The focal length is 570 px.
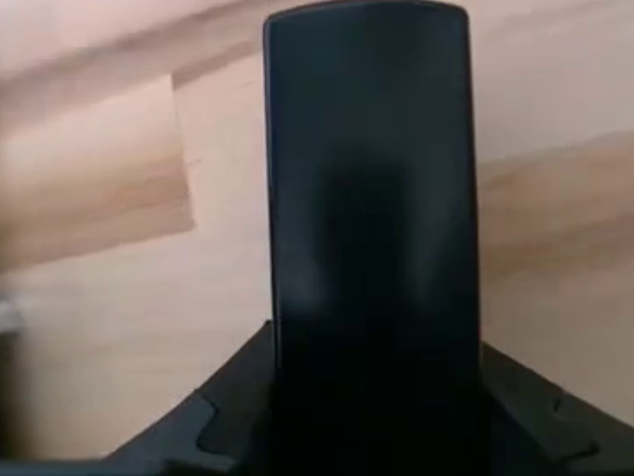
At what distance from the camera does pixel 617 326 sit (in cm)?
10.5

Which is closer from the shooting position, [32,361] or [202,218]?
[202,218]

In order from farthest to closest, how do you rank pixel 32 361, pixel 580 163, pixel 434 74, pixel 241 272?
pixel 32 361, pixel 241 272, pixel 580 163, pixel 434 74

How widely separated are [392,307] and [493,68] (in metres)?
0.063

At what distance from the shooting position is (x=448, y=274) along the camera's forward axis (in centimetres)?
7.5

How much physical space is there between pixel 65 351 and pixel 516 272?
5.23 inches

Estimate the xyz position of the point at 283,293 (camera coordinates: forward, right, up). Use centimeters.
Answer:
(7.7, -0.5, -0.8)

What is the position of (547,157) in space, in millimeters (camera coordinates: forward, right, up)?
(109, 44, 15)

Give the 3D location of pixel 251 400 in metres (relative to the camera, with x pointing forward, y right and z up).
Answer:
(0.072, -0.008, -0.021)

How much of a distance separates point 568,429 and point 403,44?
5.2 centimetres

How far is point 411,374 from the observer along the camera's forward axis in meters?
0.074

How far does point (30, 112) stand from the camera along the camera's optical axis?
171mm

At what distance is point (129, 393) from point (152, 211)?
0.172ft

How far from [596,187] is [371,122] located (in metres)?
0.054

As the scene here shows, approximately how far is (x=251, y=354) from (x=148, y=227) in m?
0.076

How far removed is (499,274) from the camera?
0.113 metres

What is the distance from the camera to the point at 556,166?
4.26 inches

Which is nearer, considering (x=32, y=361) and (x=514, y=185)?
(x=514, y=185)

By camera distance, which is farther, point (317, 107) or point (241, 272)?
point (241, 272)

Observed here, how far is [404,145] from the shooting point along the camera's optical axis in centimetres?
7.5

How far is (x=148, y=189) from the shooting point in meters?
0.152

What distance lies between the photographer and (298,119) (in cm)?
7.6

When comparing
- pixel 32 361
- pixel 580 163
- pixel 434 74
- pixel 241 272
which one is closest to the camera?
pixel 434 74
